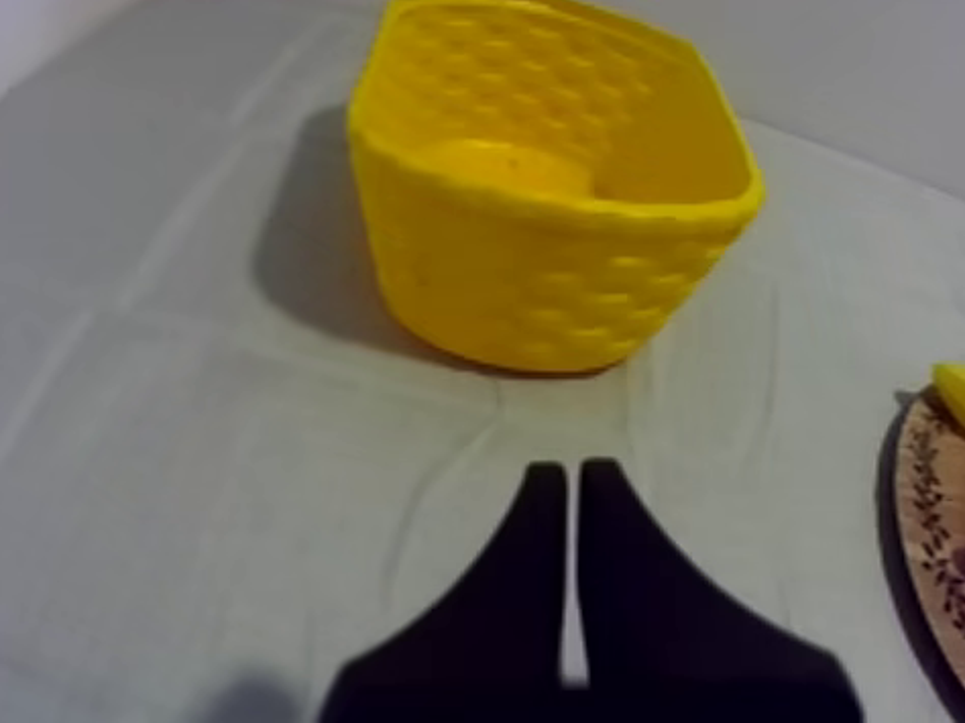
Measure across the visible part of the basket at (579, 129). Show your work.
Real size ≈ 17.3 cm
Edges: (349, 120), (724, 249)
Apparent size = √((724 − 349)² + (249 − 120)²) = 397 px
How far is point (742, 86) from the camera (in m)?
0.700
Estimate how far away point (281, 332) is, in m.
0.373
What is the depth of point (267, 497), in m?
0.301
